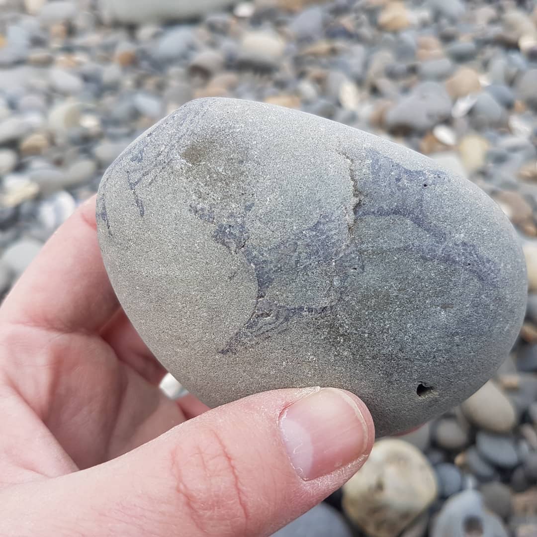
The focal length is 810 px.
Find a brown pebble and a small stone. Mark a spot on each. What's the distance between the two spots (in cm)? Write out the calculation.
Brown pebble: at (284, 100), depth ~ 55.4 cm
Small stone: at (420, 108), depth ~ 51.2 cm
Offset across the image ~ 8.6 cm
Depth offset = 55.4 - 51.2 = 4.2 cm
Total distance = sqrt(offset across the image**2 + depth offset**2) = sqrt(8.6**2 + 4.2**2) = 9.6 cm
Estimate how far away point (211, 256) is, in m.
0.267
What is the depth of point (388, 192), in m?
0.267
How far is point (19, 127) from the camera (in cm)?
54.2
